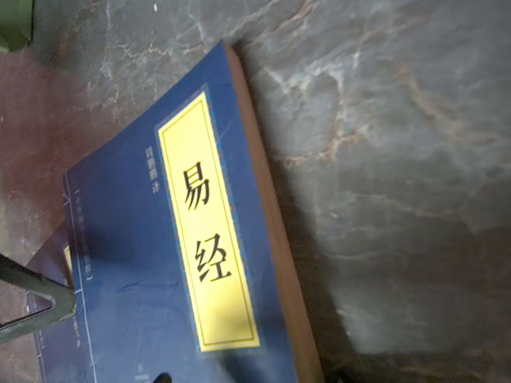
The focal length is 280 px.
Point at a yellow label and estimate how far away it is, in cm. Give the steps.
Location: (208, 239)
Opposite edges: (180, 111), (230, 348)
Apparent size = √((230 - 180)² + (348 - 111)²) = 242 px
Real size ≈ 9.0 cm
Distance from the camera = focal length · real size / apparent size = 280 · 9.0 / 242 = 10.4 cm
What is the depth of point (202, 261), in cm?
11.1
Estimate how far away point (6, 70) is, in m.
0.276
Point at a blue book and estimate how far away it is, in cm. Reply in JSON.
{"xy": [191, 307], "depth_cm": 11.5}
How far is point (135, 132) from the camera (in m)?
0.138
